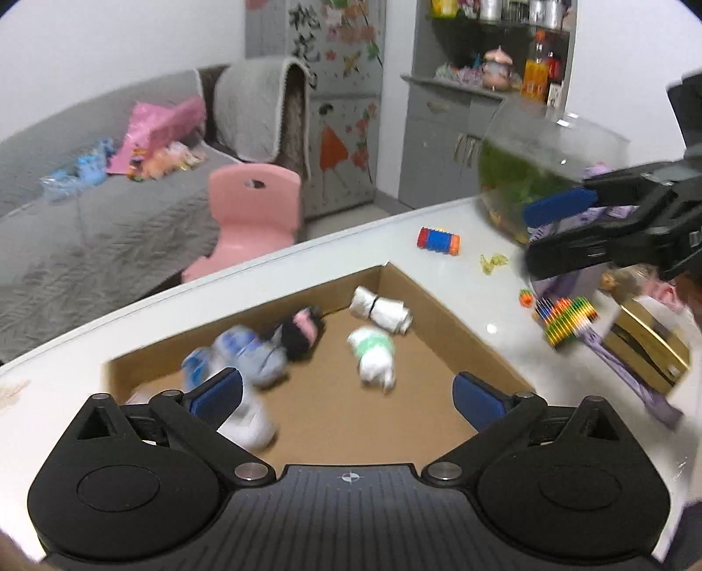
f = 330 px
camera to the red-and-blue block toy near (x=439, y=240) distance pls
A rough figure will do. 488 mm
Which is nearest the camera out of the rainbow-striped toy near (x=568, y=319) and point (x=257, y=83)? The rainbow-striped toy near (x=568, y=319)
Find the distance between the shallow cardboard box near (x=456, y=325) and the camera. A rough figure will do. 305 mm
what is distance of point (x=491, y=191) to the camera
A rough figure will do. 534 mm
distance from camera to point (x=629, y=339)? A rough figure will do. 296 mm
